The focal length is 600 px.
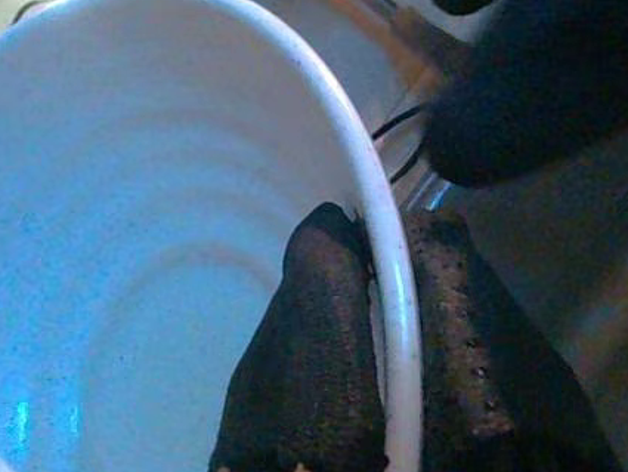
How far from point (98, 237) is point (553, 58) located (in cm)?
12.3

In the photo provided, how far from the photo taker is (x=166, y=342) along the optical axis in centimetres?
14.5

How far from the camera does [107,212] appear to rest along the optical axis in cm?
15.4

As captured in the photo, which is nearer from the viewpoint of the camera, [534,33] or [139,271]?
[534,33]

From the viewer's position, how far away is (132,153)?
145 mm

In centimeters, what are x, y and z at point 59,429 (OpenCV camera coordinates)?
(-6.4, 4.9, 15.4)

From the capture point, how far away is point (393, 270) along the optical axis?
68mm

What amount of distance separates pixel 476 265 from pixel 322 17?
1.498 feet

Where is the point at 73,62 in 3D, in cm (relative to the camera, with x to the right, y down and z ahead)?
(-5.5, -3.9, 13.2)

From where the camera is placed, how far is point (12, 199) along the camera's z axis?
155 mm

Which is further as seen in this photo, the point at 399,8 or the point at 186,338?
the point at 399,8

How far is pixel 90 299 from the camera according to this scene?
0.157 meters

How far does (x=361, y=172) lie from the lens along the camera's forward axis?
7.4cm

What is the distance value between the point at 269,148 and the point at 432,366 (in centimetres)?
6.8

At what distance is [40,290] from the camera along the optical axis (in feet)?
0.522

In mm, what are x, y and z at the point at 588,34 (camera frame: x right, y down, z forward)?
(33, -24, 68)

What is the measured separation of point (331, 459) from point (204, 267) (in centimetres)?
9.2

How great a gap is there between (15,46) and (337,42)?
392 millimetres

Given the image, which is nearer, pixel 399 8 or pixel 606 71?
pixel 606 71

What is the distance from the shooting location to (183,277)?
14.5cm

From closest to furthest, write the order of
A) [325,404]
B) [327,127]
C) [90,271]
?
[325,404] < [327,127] < [90,271]

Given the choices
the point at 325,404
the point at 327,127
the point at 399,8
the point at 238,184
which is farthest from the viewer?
the point at 399,8
